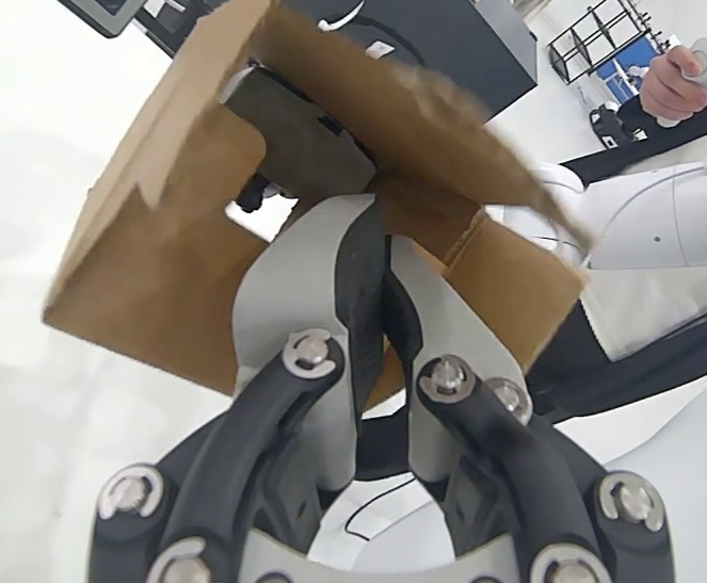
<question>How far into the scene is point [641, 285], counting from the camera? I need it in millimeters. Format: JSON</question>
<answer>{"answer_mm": 712}</answer>
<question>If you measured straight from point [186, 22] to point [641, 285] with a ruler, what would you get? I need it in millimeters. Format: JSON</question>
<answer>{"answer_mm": 692}</answer>
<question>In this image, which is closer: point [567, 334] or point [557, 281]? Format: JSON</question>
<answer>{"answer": "point [557, 281]"}</answer>
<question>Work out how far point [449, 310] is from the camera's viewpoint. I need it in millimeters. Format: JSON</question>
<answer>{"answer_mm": 107}</answer>
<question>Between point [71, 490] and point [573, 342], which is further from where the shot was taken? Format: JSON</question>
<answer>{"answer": "point [573, 342]"}</answer>
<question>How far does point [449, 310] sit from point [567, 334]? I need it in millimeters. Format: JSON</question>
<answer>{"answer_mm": 740}</answer>
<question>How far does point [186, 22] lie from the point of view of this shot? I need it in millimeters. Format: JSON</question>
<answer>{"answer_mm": 254}</answer>
